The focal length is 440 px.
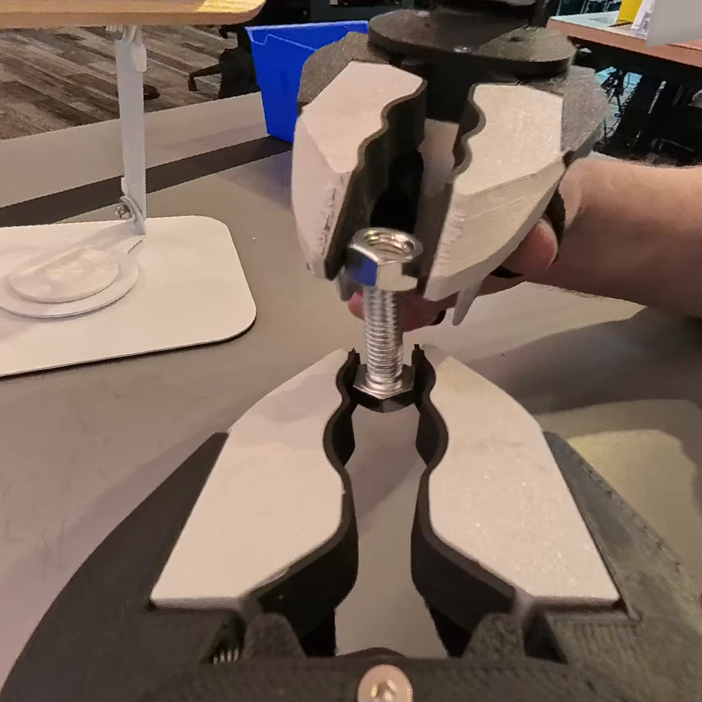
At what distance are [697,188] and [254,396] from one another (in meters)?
0.29

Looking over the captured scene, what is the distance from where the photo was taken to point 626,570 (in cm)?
6.0

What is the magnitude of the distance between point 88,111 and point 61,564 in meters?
3.20

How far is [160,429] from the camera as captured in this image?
0.785 ft

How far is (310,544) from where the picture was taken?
0.07m

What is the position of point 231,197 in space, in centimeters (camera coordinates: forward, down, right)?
(44.6, -14.3, -11.3)

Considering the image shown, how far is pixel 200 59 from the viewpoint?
149.67 inches

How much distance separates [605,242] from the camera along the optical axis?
251 millimetres

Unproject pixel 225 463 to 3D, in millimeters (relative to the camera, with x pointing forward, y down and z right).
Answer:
(86, 22, -24)

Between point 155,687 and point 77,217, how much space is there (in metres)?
0.43

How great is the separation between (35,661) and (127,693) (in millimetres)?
14

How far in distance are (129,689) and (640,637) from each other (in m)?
0.07

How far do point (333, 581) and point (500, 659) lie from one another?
28 mm

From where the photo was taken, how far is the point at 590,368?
29.6cm

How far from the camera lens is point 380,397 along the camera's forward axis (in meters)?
0.11

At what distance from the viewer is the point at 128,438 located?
23.4 centimetres

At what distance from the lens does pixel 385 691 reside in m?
0.05

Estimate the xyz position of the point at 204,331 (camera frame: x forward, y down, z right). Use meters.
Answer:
(0.294, -0.010, -0.094)
